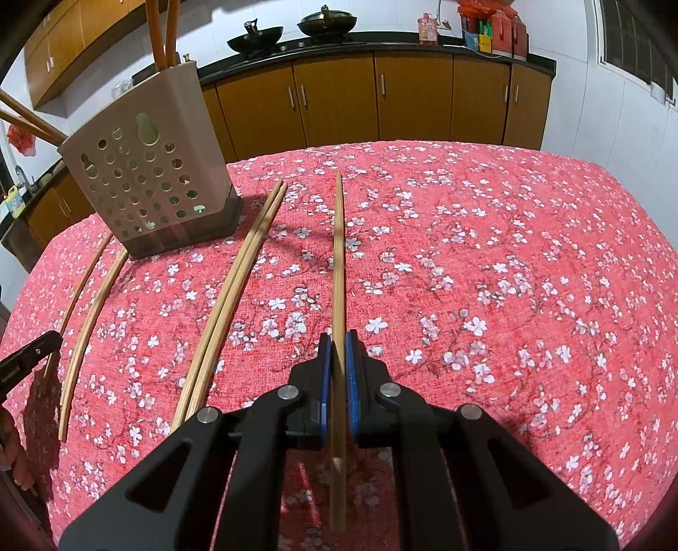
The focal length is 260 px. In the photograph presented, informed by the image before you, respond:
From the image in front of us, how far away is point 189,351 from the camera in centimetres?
13.8

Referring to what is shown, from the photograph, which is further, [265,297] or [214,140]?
[214,140]

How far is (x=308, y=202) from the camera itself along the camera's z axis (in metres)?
0.223

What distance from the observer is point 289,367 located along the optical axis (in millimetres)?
128

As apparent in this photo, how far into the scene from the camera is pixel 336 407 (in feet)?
0.356

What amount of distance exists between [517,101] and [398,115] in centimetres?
78.9

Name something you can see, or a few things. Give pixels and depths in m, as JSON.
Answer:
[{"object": "holder", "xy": [148, 170], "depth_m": 0.146}, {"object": "chopstick", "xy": [338, 254], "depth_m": 0.172}]

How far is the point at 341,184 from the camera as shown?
0.237 m

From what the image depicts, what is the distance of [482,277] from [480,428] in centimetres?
11.7

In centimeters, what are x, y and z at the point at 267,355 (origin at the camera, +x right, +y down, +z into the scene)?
(-3.9, 4.3, 13.3)

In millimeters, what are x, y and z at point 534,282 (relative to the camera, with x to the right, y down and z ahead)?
(133, 5, 141)

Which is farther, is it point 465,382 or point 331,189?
point 331,189

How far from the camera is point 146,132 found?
4.83 inches

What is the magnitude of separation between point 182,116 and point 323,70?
118.8cm

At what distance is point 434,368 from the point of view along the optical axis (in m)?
0.118

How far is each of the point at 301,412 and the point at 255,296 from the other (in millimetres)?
104

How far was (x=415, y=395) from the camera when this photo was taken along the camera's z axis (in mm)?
73

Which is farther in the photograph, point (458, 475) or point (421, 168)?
point (421, 168)
